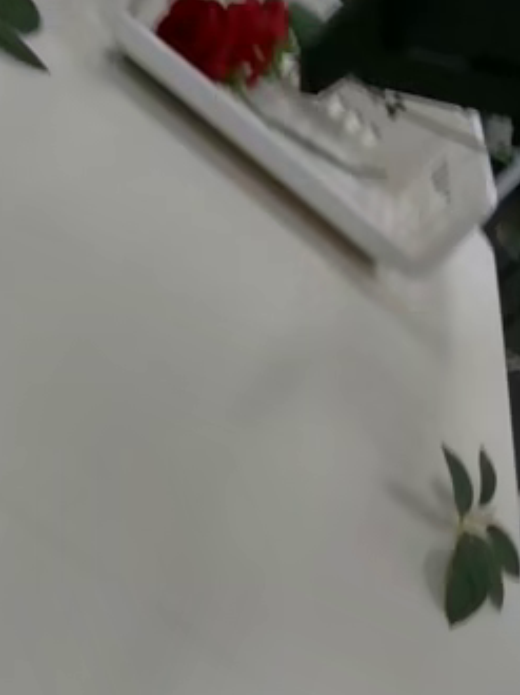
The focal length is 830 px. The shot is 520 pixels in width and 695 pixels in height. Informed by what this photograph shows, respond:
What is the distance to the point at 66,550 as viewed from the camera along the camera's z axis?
13.38 inches

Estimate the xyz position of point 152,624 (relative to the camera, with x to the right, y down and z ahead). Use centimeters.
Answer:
(-4.6, 11.8, 34.1)

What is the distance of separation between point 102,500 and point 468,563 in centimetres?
27.4

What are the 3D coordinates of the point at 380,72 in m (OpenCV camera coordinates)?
(0.052, -0.118, 0.375)

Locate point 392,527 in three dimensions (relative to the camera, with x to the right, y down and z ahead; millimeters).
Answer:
(84, 114, 516)

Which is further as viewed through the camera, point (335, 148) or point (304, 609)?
point (335, 148)

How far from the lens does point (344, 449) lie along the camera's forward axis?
0.542 metres

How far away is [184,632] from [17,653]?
8.1 centimetres

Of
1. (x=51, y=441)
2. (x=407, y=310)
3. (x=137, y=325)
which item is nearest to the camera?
(x=51, y=441)

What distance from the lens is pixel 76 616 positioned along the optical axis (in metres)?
0.320

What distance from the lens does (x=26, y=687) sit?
0.936 ft

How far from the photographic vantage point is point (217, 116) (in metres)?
0.714

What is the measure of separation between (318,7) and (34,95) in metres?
0.429

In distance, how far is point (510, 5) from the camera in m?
0.344

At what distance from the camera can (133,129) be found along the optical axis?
2.146 ft

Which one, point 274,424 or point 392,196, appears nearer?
point 274,424

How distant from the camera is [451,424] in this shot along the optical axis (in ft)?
2.230

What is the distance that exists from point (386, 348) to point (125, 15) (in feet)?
1.101

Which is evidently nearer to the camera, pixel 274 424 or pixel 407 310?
pixel 274 424

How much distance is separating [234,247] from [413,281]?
266mm

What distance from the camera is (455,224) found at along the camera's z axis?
74.7 centimetres

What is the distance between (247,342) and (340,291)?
17.6 cm

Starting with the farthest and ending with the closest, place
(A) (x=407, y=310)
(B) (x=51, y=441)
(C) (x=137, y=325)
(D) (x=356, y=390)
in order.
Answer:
(A) (x=407, y=310) → (D) (x=356, y=390) → (C) (x=137, y=325) → (B) (x=51, y=441)
